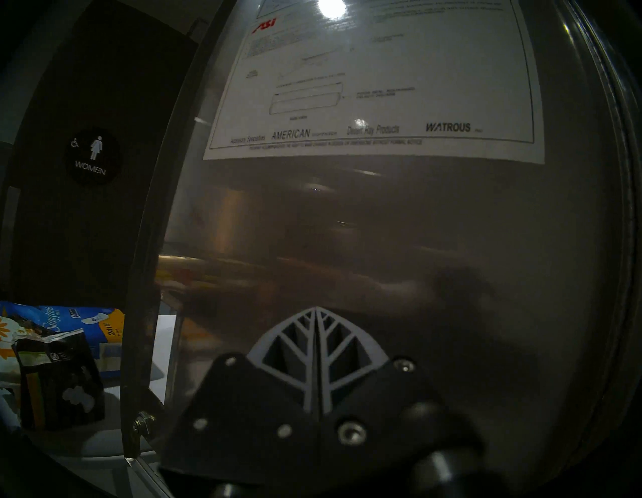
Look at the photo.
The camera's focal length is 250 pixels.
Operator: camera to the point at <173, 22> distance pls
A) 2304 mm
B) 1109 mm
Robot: B
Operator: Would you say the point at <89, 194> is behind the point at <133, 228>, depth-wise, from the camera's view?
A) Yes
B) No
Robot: B
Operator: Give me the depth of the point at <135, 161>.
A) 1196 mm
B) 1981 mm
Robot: A
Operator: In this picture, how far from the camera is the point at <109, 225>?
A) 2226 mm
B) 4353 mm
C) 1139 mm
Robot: C
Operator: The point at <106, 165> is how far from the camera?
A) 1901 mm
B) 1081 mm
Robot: B
